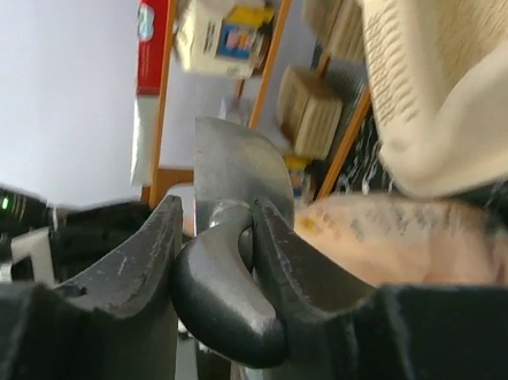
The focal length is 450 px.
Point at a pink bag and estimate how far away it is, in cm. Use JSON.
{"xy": [386, 238], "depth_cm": 31.6}
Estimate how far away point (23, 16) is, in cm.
82.5
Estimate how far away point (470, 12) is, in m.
0.432
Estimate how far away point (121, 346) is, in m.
0.054
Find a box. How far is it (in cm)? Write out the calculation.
Pixel: (309, 108)
Edges: (294, 151), (318, 77)
Apparent span = √((318 - 294)² + (151 - 77)²) = 78 px
Physical span ≈ 12.8 cm
Distance from the camera = focal length × physical span / apparent span = 450 × 12.8 / 78 = 73.8 cm
